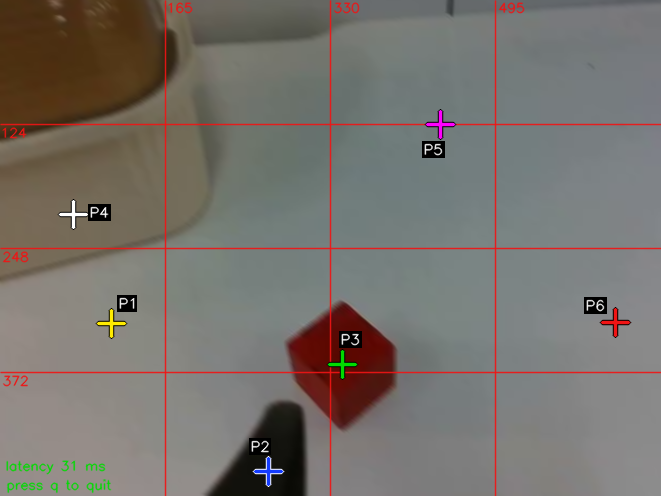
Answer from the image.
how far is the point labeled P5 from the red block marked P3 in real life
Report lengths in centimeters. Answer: About 32.1 cm.
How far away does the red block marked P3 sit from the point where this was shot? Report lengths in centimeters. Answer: About 38.8 cm.
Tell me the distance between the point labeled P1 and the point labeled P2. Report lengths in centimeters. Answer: About 43.7 cm.
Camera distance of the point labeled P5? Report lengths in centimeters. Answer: About 62.9 cm.
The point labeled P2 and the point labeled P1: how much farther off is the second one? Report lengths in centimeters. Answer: About 40.7 cm.
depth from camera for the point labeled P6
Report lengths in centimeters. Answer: About 45.5 cm.
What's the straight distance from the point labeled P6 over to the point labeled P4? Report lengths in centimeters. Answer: About 39.9 cm.
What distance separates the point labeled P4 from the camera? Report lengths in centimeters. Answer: About 49.6 cm.
